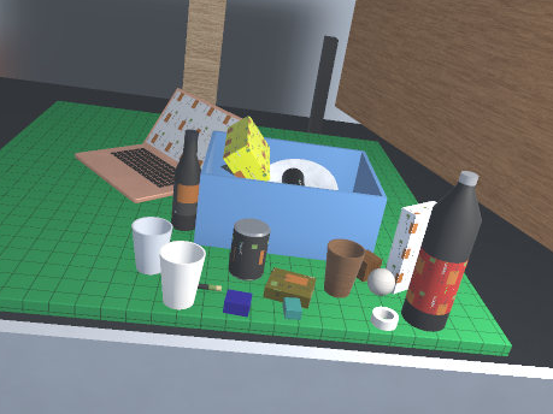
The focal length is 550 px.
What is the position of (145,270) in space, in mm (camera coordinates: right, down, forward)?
(-260, 125, 1083)

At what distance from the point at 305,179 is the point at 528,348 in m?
1.861

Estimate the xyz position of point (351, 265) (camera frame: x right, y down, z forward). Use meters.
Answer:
(0.144, 0.114, 1.074)

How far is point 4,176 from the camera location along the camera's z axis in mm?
1383

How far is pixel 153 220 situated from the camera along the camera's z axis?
3.632 ft

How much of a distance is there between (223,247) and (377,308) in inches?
14.45

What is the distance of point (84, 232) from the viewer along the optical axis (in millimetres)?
1196

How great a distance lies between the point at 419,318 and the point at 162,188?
73.3cm

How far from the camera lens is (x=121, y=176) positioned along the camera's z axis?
1460 millimetres

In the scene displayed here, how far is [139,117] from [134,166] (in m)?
0.493

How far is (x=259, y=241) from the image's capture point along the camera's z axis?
108.2cm

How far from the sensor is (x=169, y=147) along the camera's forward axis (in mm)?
1629

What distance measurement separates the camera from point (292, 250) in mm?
1233

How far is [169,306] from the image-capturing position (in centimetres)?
100.3

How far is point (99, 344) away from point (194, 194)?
65.4cm

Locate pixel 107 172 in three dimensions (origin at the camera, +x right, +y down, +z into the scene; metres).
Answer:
(-0.452, -0.092, 1.468)

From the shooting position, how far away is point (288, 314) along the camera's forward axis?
40.23 inches
